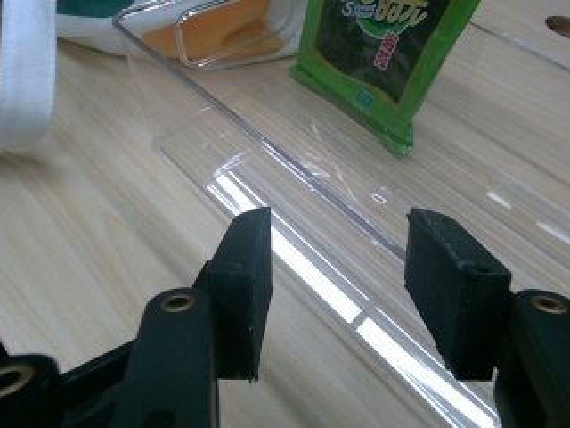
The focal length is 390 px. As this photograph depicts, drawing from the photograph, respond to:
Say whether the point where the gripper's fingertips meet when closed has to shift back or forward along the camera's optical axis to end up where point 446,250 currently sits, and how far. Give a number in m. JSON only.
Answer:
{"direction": "back", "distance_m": 0.034}

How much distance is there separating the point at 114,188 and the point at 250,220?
0.158m

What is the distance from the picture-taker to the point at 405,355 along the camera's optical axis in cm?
17.2

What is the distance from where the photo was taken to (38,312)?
7.10 inches

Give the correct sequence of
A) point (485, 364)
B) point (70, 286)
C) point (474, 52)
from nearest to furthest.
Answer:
1. point (485, 364)
2. point (70, 286)
3. point (474, 52)

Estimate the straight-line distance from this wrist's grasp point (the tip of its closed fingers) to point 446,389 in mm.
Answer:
103

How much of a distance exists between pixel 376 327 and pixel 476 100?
0.686ft

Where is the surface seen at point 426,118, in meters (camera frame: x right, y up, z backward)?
(0.103, 0.069, -0.276)

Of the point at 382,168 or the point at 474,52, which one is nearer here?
the point at 382,168

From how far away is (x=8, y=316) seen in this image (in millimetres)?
179

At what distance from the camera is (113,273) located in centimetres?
19.3

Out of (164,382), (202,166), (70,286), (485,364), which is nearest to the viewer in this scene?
(164,382)

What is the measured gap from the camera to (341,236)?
0.211 m

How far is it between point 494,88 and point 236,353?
0.317 m

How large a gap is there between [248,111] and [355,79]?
0.249 ft

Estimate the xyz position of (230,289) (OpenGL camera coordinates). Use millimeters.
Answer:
(-10, -14, -73)

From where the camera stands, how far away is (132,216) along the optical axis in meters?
0.213

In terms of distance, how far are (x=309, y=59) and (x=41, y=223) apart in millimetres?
194

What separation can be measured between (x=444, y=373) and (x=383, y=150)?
14.1 cm

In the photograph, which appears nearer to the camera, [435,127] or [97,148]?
[97,148]

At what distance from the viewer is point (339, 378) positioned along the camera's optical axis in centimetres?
16.6

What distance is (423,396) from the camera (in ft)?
0.532

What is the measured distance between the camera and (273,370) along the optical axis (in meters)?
0.168

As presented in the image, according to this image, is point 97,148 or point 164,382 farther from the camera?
point 97,148

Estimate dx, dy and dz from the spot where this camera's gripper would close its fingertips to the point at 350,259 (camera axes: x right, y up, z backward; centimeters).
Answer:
(1.9, -1.7, -9.0)

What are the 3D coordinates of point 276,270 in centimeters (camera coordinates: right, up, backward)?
(-0.4, -2.8, -19.7)

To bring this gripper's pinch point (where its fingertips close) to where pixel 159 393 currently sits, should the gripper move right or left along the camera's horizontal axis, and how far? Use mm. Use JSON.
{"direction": "left", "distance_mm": 32}
